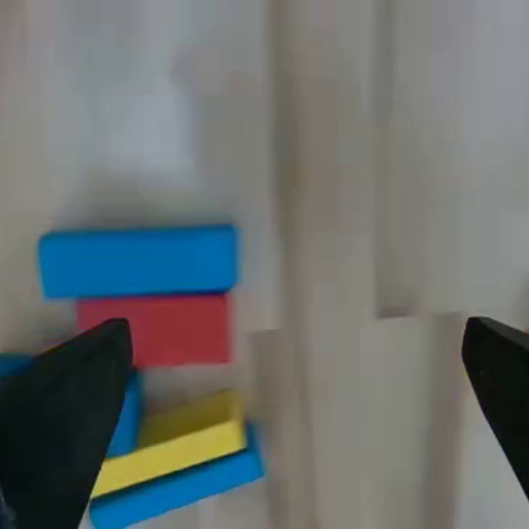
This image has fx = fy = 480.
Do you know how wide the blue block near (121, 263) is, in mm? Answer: Around 24 mm
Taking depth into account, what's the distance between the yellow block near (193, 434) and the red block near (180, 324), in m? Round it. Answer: Around 0.05 m
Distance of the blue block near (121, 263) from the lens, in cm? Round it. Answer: Around 17 cm
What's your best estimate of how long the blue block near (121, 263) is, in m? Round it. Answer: Around 0.07 m
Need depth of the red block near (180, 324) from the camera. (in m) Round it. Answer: Around 0.18 m
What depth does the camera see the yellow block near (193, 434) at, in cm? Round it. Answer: Around 19 cm
